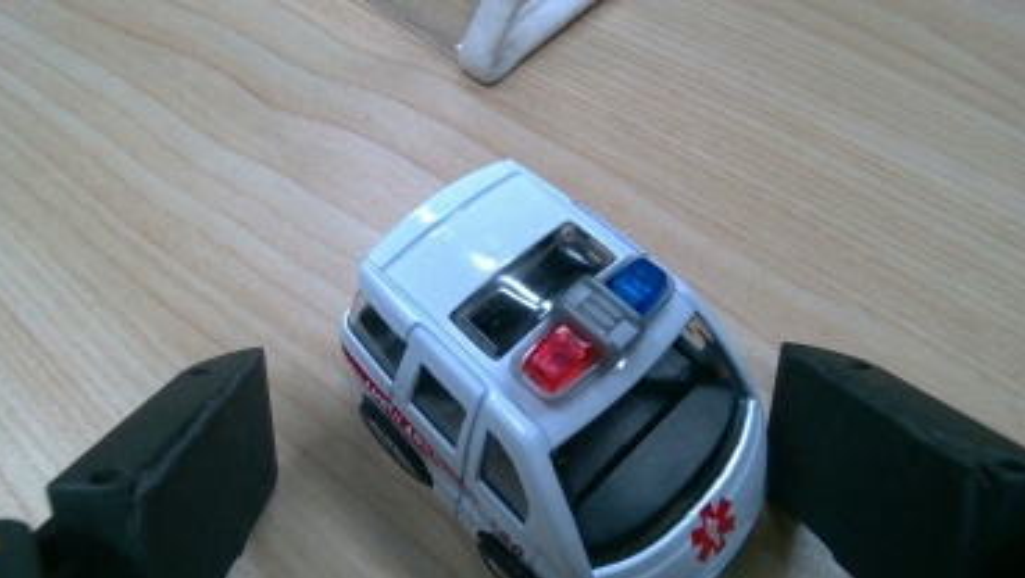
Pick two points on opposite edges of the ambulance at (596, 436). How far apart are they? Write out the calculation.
Real size ≈ 6.1 cm
Endpoints: (406, 216), (717, 576)
Size in the image = √((717 - 406)² + (576 - 216)²) = 476 px
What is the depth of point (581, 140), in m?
0.136
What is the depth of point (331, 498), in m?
0.098
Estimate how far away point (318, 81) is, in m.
0.146
